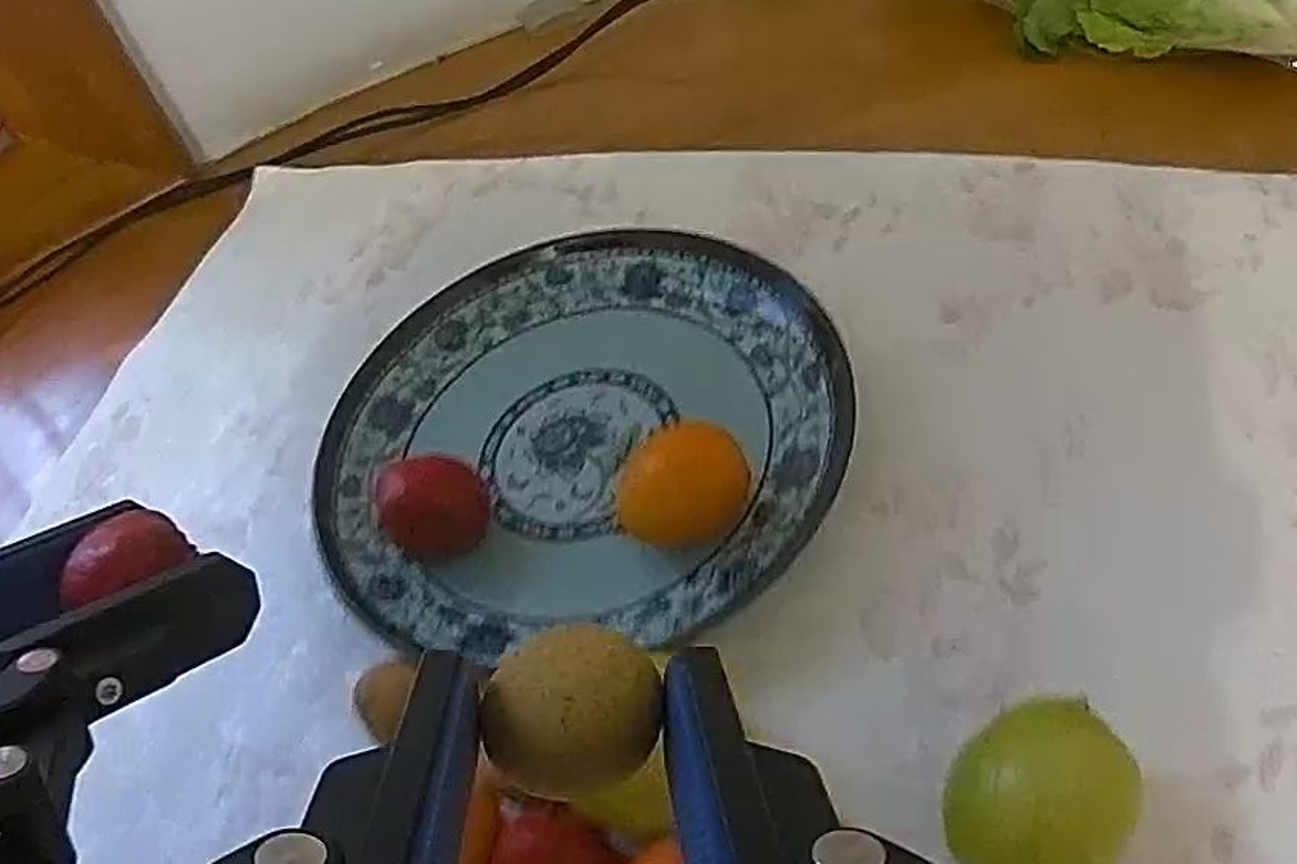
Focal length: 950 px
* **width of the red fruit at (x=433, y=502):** 0.034 m
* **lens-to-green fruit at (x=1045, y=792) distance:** 0.166 m
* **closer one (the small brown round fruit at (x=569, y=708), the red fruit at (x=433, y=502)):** the small brown round fruit
